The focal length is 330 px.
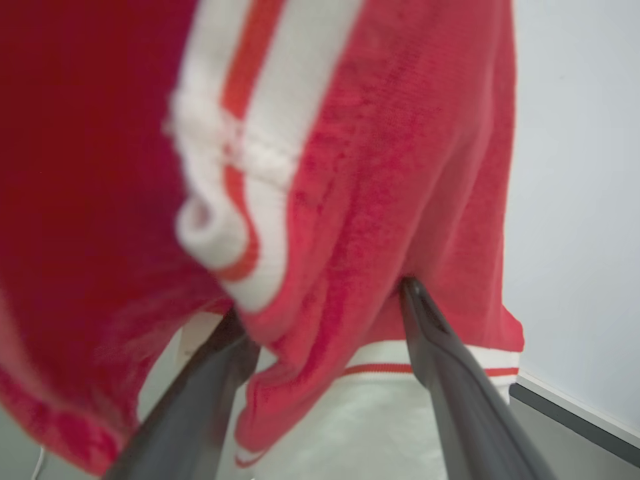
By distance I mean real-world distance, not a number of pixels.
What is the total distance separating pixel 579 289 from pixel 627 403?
23.7 cm

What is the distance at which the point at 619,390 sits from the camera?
0.525m

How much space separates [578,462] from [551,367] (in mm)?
172

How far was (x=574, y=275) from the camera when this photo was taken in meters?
0.535

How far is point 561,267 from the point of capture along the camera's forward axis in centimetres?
54.7

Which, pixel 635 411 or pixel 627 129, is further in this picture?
pixel 635 411

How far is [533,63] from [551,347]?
509 mm

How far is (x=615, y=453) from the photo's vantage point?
20.33 inches

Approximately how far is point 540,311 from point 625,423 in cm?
25.9

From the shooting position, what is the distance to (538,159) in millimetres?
528

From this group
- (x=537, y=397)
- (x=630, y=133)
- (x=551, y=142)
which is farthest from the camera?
(x=537, y=397)

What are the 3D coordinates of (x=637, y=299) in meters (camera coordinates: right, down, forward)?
(0.514, 0.095, 0.477)

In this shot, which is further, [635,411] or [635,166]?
[635,411]

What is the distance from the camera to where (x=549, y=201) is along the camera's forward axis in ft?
1.750

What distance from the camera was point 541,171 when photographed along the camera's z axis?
530 mm

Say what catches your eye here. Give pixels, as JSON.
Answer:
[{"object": "garment", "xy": [367, 167]}]

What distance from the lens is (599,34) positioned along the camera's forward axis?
43.3cm

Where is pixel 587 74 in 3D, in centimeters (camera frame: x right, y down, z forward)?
(38.6, -24.2, 45.4)
